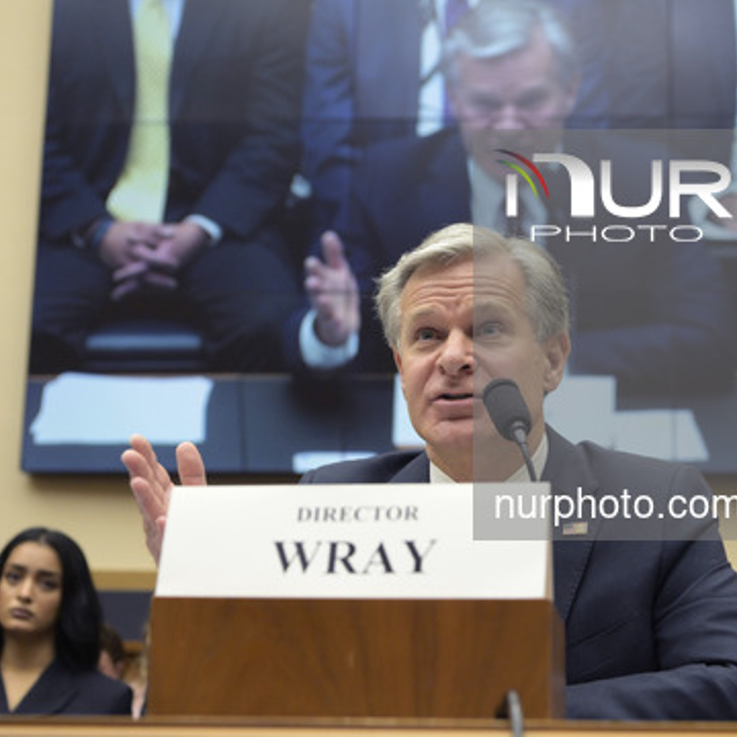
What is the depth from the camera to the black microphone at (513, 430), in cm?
213.9
